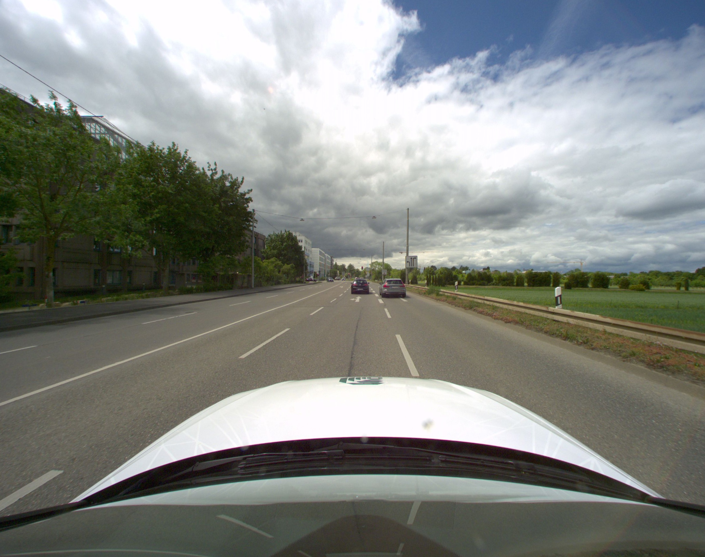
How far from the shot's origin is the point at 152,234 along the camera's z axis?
966 inches

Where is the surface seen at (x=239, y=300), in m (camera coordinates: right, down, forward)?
(-8.61, 1.68, 19.31)

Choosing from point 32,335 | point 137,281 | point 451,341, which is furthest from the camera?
point 137,281

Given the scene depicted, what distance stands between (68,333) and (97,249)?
2808 cm

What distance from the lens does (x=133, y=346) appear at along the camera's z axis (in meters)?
6.08

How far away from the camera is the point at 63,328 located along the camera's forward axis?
8.67 meters

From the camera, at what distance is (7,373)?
4417 mm

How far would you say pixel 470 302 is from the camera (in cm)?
1120

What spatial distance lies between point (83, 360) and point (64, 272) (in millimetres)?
29615

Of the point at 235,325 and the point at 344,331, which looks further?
the point at 235,325

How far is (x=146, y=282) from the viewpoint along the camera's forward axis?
33929mm

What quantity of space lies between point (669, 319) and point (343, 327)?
24.8 m

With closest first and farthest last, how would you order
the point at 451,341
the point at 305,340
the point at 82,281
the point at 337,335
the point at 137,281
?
the point at 451,341 → the point at 305,340 → the point at 337,335 → the point at 82,281 → the point at 137,281

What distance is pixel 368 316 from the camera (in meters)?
10.4

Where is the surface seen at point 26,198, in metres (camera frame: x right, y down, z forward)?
(-15.66, -3.67, 12.48)

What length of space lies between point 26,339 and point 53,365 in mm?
4020

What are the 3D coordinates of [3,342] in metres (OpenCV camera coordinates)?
(-9.11, 1.65, 6.78)

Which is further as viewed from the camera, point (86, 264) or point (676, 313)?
point (86, 264)

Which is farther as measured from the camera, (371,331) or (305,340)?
(371,331)

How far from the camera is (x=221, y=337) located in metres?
6.96

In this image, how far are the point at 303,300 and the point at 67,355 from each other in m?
13.4

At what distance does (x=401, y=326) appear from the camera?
820cm

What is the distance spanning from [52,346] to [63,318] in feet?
17.7
